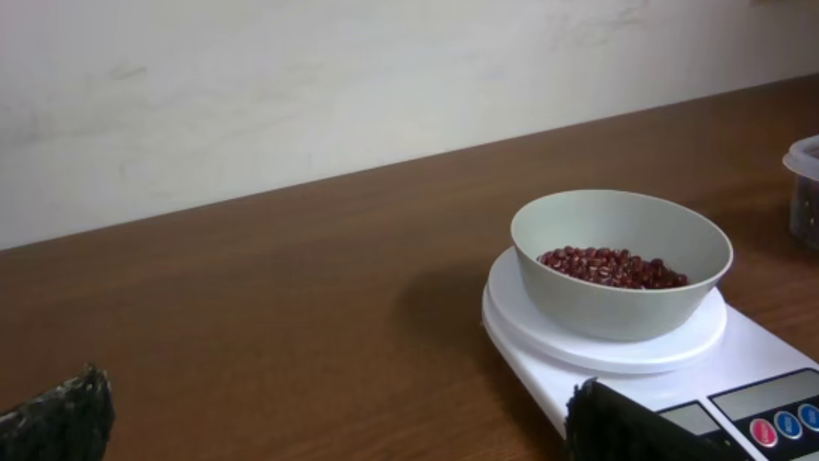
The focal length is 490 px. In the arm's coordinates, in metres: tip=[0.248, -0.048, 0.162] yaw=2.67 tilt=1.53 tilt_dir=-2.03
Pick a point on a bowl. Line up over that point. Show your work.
Bowl: at (586, 217)
Spot straight below the gripper: below the picture
Gap right in the picture ≈ 0.159 m
Gap up in the picture ≈ 0.248 m
Picture right, in the arm's axes = (cos(yaw), sin(yaw)) = (cos(2.67), sin(2.67)) = (-0.891, 0.454)
Picture up, in the arm's axes = (-sin(yaw), cos(yaw)) = (-0.454, -0.891)
Move = gap right × picture right + gap up × picture up = 0.159 × (-0.891, 0.454) + 0.248 × (-0.454, -0.891) = (-0.254, -0.149) m
Target = tip + move = (0.248, -0.048) + (-0.254, -0.149) = (-0.006, -0.197) m
Length of the move = √((-0.254)² + (-0.149)²) = 0.294 m
Lined up already (within 0.02 m)? 0.294 ≥ 0.02, so no
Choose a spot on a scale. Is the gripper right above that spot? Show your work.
Scale: at (717, 374)
Spot straight below the gripper: below the picture
Gap right in the picture ≈ 0.192 m
Gap up in the picture ≈ 0.137 m
Picture right, in the arm's axes = (cos(yaw), sin(yaw)) = (cos(2.67), sin(2.67)) = (-0.891, 0.454)
Picture up, in the arm's axes = (-sin(yaw), cos(yaw)) = (-0.454, -0.891)
Move = gap right × picture right + gap up × picture up = 0.192 × (-0.891, 0.454) + 0.137 × (-0.454, -0.891) = (-0.233, -0.035) m
Target = tip + move = (0.248, -0.048) + (-0.233, -0.035) = (0.015, -0.083) m
Length of the move = √((-0.233)² + (-0.035)²) = 0.236 m
Lined up (within 0.02 m)? 0.236 ≥ 0.02, so no
